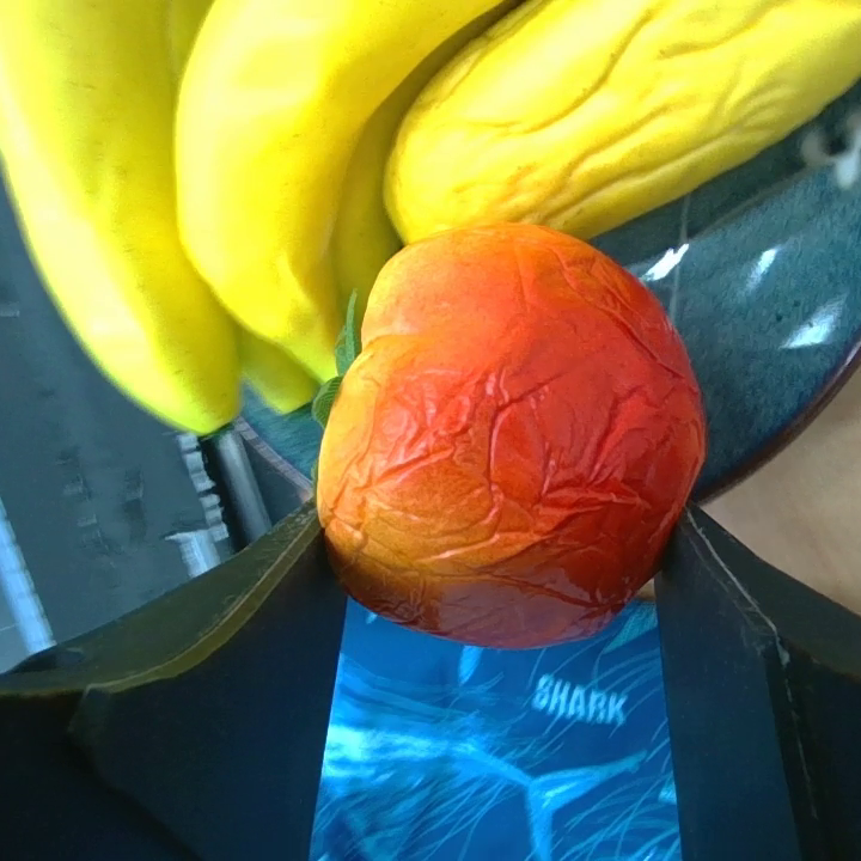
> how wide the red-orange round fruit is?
~5.9 cm
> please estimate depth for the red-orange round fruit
~11.2 cm
